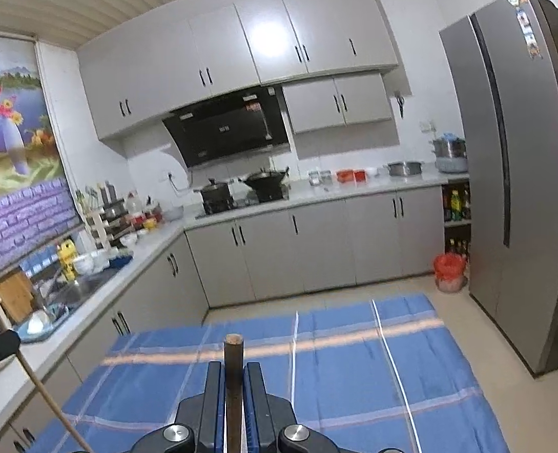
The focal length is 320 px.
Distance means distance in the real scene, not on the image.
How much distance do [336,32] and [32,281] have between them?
257.5 centimetres

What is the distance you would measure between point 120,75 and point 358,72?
6.035 feet

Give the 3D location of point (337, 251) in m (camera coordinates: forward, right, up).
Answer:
(2.296, 0.431, -0.171)

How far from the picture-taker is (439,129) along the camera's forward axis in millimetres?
2523

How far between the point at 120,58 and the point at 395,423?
2.774 meters

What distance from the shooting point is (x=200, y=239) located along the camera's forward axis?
2280 millimetres

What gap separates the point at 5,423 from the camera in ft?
1.592

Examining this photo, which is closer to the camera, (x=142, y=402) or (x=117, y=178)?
(x=142, y=402)

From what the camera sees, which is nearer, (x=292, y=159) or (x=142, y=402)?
(x=142, y=402)

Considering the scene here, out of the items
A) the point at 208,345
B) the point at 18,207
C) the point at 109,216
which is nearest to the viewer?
the point at 208,345

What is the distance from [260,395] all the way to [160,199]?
288.5 centimetres

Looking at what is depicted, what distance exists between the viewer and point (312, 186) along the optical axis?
2582mm

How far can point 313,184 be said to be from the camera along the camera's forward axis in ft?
8.647

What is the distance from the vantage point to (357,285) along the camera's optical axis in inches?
94.24

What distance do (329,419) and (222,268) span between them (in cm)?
201.4

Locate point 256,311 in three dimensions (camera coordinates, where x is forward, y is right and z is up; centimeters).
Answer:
(229.9, -16.5, -64.0)

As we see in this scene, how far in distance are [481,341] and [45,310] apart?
7.421 feet

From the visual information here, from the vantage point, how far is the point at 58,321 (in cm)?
100.3

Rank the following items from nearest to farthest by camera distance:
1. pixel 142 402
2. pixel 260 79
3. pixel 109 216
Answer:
pixel 142 402 < pixel 109 216 < pixel 260 79

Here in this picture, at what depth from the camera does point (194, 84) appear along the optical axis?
2.143 meters

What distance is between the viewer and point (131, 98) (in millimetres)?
2161

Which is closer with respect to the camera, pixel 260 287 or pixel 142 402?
pixel 142 402

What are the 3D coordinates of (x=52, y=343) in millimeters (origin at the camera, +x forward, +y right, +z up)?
(834, -787, -382)
